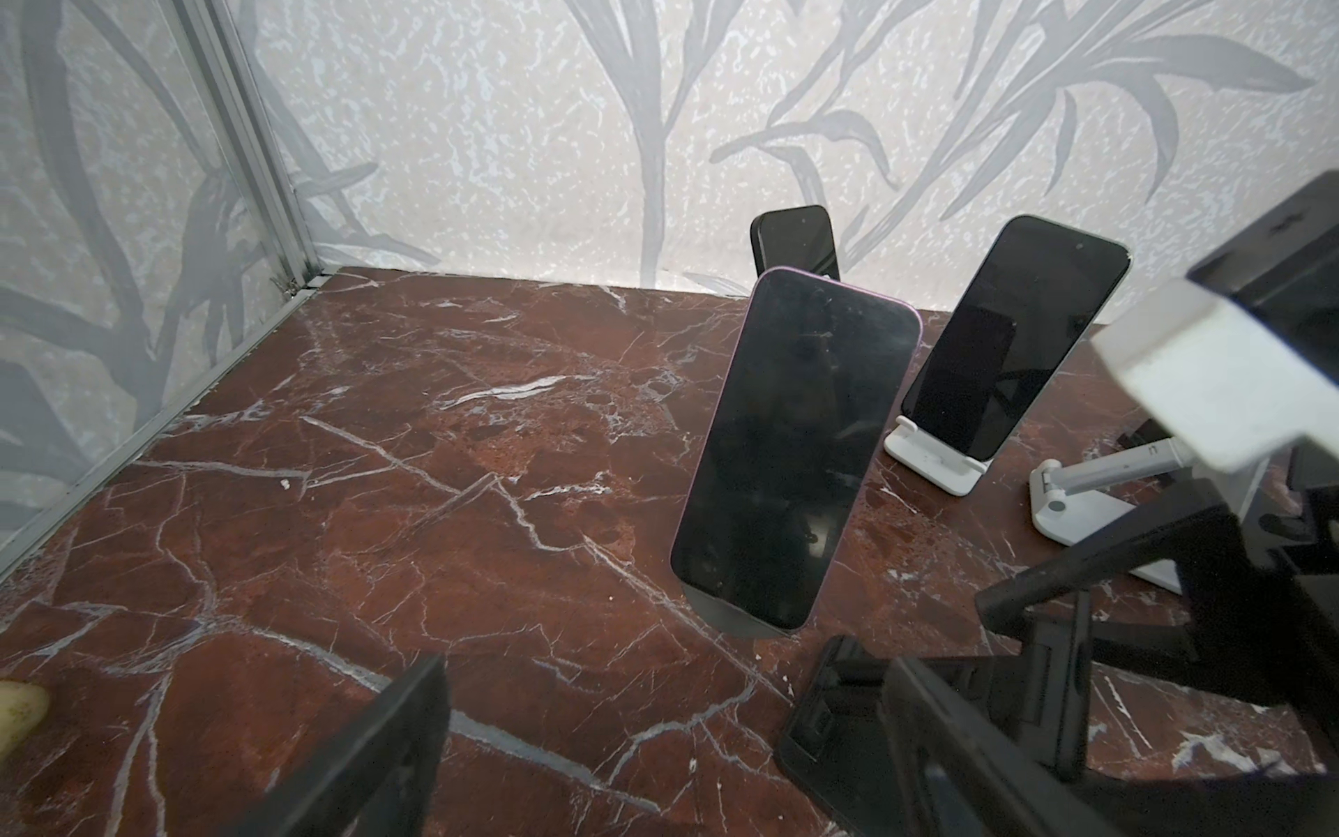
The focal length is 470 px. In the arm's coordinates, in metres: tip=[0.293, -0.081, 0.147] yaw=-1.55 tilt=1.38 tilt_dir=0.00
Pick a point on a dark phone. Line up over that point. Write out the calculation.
Dark phone: at (788, 234)
Going straight down, the gripper lands: below the image
Error right in the image ≈ 0.074 m
Error up in the image ≈ 0.247 m
Image right, in the arm's axes = (cos(yaw), sin(yaw)) = (cos(-1.55), sin(-1.55)) = (0.021, -1.000)
Image up, in the arm's axes = (-sin(yaw), cos(yaw)) = (1.000, 0.021)
Move = error right * image right + error up * image up = 0.074 * (0.021, -1.000) + 0.247 * (1.000, 0.021) = (0.249, -0.069) m
New position = tip + move = (0.293, -0.081) + (0.249, -0.069) = (0.542, -0.150) m
Length of the move = sqrt(0.249^2 + (-0.069)^2) = 0.258 m
Lined up before moving (within 0.02 m)? 0.258 >= 0.02, so no
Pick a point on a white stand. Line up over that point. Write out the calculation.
White stand: at (950, 469)
Going straight down, the gripper lands: below the image
Error right in the image ≈ 0.230 m
Error up in the image ≈ 0.210 m
Image right, in the arm's axes = (cos(yaw), sin(yaw)) = (cos(-1.55), sin(-1.55)) = (0.021, -1.000)
Image up, in the arm's axes = (-sin(yaw), cos(yaw)) = (1.000, 0.021)
Move = error right * image right + error up * image up = 0.230 * (0.021, -1.000) + 0.210 * (1.000, 0.021) = (0.215, -0.226) m
New position = tip + move = (0.293, -0.081) + (0.215, -0.226) = (0.508, -0.307) m
Length of the move = sqrt(0.215^2 + (-0.226)^2) = 0.312 m
Lined up before moving (within 0.02 m)? 0.312 >= 0.02, so no
